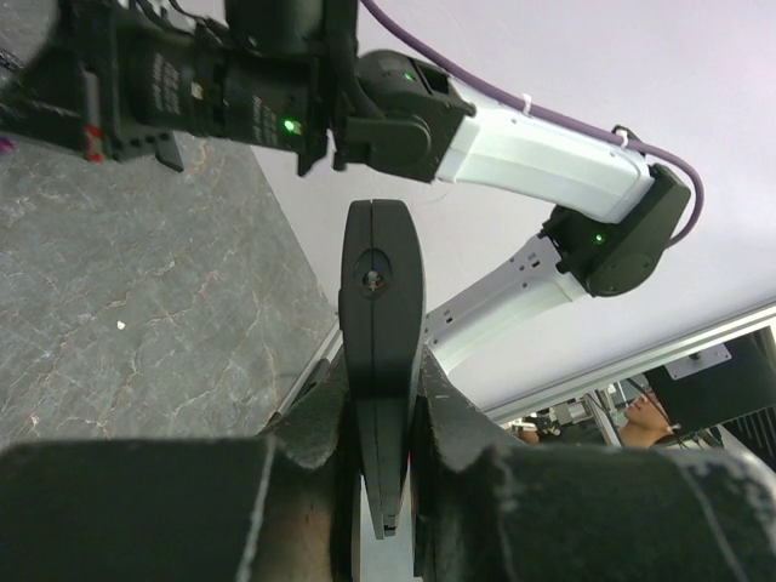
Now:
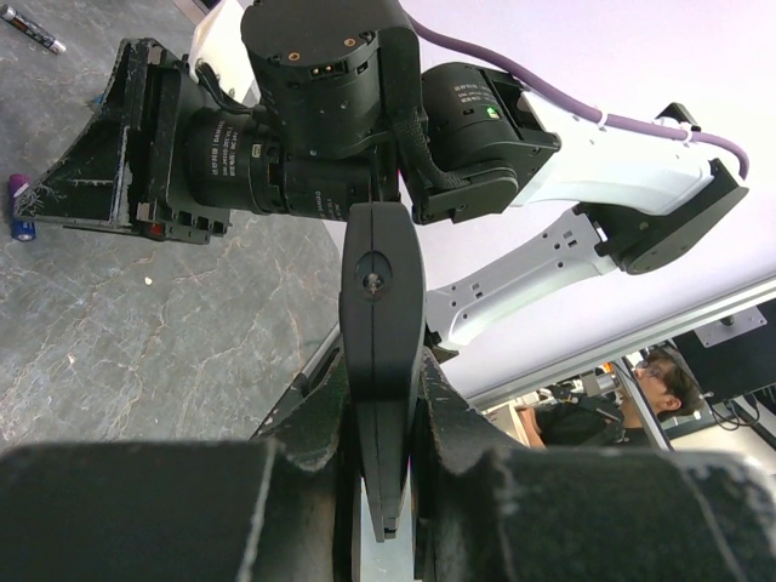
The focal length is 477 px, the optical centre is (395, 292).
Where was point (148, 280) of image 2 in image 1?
[121, 324]
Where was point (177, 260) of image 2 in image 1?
[152, 300]
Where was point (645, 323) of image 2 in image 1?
[618, 357]
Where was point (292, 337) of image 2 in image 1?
[269, 374]
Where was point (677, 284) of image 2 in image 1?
[648, 319]
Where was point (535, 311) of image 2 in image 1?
[511, 342]
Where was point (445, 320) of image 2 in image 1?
hidden
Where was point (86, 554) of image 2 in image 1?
on the gripper
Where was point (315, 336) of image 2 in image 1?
[292, 369]
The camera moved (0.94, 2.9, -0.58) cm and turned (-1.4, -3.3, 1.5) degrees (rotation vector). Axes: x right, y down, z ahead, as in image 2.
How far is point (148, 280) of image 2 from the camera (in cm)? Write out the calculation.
Same point in image 1: (121, 324)
Lens distortion: small
Corrected for the turn = (121, 324) rotated by (1.4, 3.3, -1.5) degrees = (158, 318)
Parallax in y = 318 - 280 = 38 px
Pixels from centre = 318 - 292 = 26 px
Depth = (focal length * move down - pixels from centre * move ahead) / parallax = (477 * 2.9 - 26 * (-0.58)) / 38 = (1383.3 - (-15.08)) / 38 = 1398.38 / 38 = 36.8 cm
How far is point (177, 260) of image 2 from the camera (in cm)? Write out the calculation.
Same point in image 1: (152, 300)
Lens distortion: small
Corrected for the turn = (152, 300) rotated by (1.4, 3.3, -1.5) degrees = (186, 294)
Parallax in y = 294 - 260 = 34 px
Pixels from centre = 294 - 292 = 2 px
Depth = (focal length * move down - pixels from centre * move ahead) / parallax = (477 * 2.9 - 2 * (-0.58)) / 34 = (1383.3 - (-1.16)) / 34 = 1384.46 / 34 = 40.7 cm
